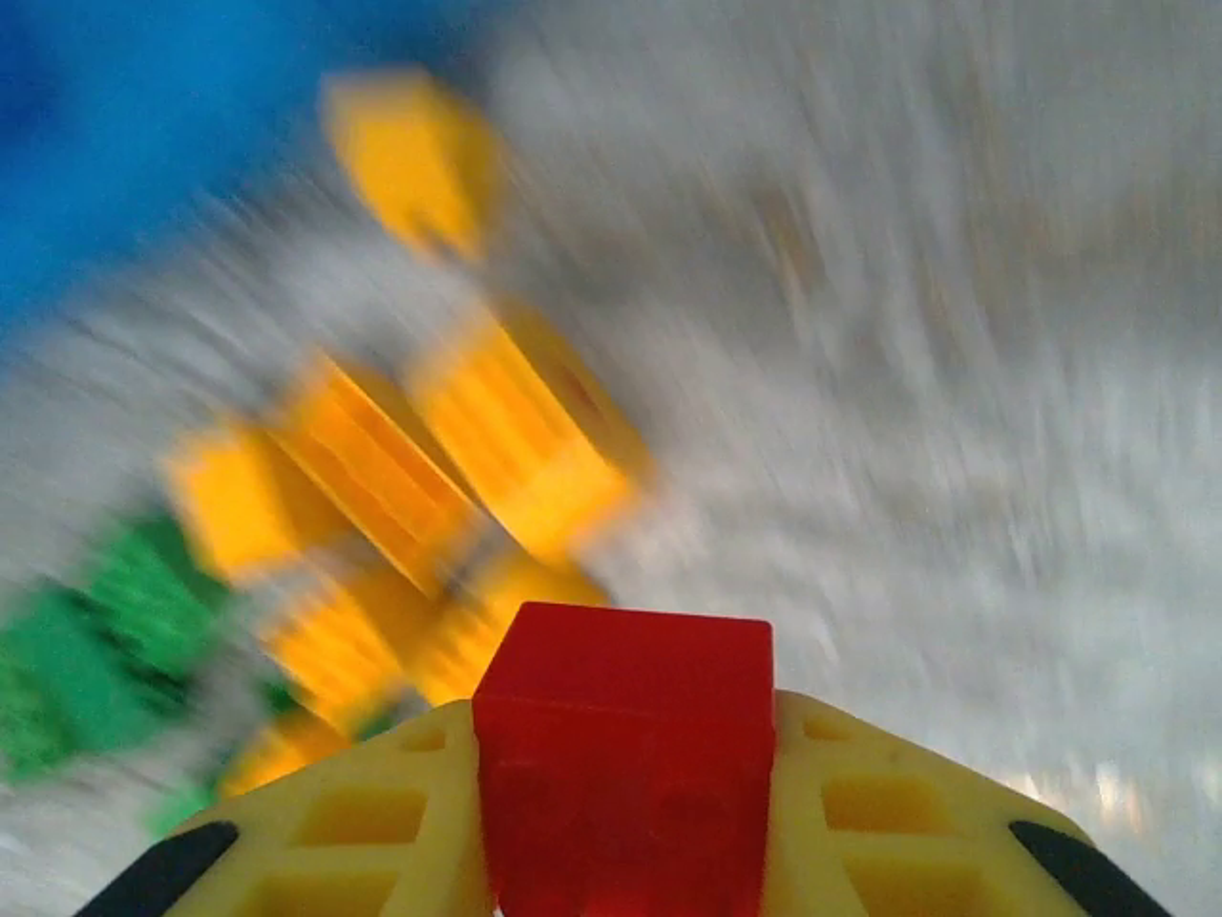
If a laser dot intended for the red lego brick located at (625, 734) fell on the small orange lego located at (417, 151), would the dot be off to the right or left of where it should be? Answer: Left
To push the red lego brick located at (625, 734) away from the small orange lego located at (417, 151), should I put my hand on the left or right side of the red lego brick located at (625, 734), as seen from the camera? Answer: Left
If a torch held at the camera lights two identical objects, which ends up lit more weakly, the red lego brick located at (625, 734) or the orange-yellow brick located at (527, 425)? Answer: The orange-yellow brick
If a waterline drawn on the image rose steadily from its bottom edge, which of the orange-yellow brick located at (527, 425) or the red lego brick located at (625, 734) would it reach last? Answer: The orange-yellow brick
